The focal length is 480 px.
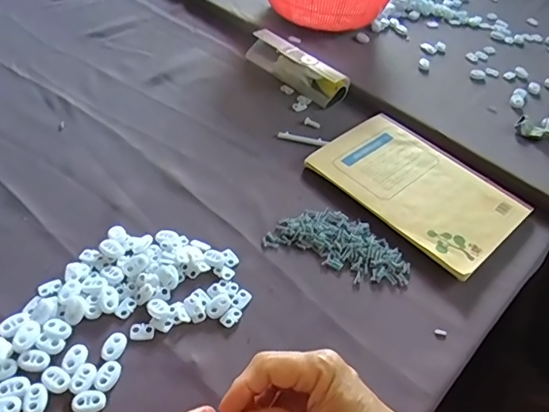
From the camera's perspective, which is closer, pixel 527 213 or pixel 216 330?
pixel 216 330

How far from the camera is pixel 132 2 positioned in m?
0.799

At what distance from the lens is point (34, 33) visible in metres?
0.700

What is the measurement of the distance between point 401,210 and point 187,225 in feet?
0.718

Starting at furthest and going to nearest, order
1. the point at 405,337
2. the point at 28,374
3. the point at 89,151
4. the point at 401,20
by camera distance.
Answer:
the point at 401,20, the point at 89,151, the point at 405,337, the point at 28,374

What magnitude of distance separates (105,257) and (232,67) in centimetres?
36.4

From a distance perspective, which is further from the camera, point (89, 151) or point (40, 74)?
point (40, 74)

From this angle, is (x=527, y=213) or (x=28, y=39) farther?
(x=28, y=39)

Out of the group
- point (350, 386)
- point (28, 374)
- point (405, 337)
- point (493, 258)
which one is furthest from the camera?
point (493, 258)

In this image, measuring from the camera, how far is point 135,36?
707mm

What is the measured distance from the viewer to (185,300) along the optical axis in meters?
0.407

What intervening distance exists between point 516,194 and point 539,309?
6.90 inches

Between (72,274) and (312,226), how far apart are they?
8.79 inches

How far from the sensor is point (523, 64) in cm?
72.8

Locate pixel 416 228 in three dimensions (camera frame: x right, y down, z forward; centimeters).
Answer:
(14.3, 2.3, 48.2)

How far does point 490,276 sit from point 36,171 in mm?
470

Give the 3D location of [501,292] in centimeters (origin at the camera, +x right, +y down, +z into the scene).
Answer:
(21.5, 8.3, 45.7)

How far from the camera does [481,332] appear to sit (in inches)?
16.54

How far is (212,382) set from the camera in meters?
0.364

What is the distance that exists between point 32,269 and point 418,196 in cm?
38.2

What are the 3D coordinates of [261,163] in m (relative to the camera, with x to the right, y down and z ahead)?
(-0.015, -0.048, 0.543)

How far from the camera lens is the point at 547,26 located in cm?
86.2

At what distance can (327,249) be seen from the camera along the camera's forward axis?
462 mm
